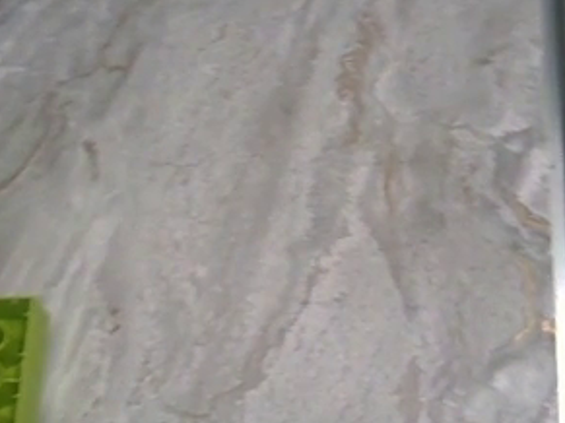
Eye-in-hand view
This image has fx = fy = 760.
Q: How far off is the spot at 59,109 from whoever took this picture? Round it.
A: About 36 centimeters.
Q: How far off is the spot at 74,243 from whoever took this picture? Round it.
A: About 32 centimeters.
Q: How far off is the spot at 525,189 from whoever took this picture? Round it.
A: About 32 centimeters.
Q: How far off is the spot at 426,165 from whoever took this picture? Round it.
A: About 33 centimeters.
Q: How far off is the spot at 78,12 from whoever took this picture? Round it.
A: About 39 centimeters.
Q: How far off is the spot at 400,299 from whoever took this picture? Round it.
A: About 30 centimeters.
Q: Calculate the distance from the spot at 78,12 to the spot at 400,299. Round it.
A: About 22 centimeters.
